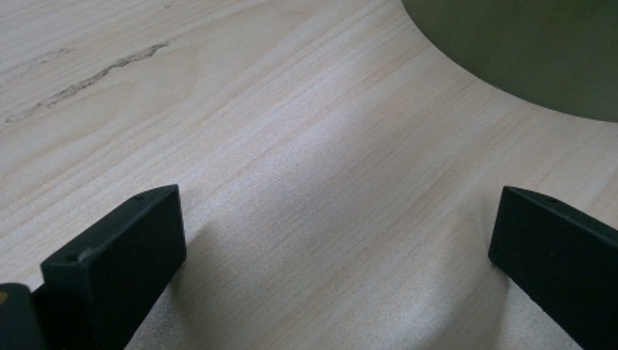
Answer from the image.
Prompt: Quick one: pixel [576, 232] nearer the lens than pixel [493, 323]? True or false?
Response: True

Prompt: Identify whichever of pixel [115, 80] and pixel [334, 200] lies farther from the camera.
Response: pixel [115, 80]

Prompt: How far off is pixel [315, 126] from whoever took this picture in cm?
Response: 12.0

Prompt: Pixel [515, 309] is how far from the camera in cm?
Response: 9.2

